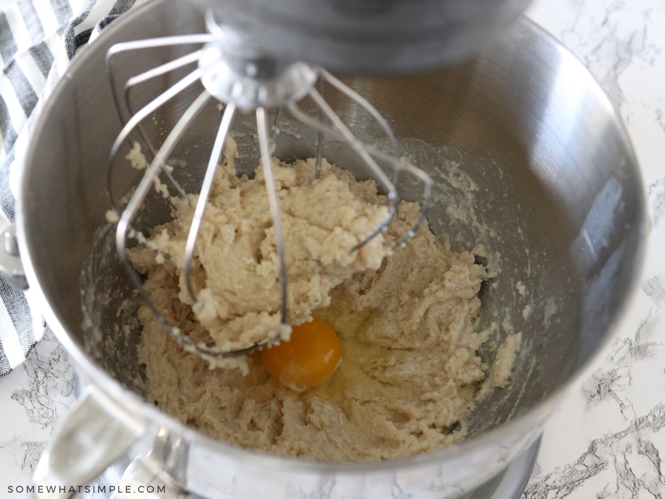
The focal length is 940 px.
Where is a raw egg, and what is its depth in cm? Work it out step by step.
Location: (305, 356)
Edge pixels: (270, 373), (338, 338)
Size in the image = sqrt((338 - 270)^2 + (373 - 338)^2) = 76 px
Real size ≈ 3.5 cm
Depth = focal length * real size / size in the image = 940 * 3.5 / 76 = 43.3 cm
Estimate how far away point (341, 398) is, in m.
0.436
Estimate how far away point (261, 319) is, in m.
0.384
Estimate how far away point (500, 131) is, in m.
0.421
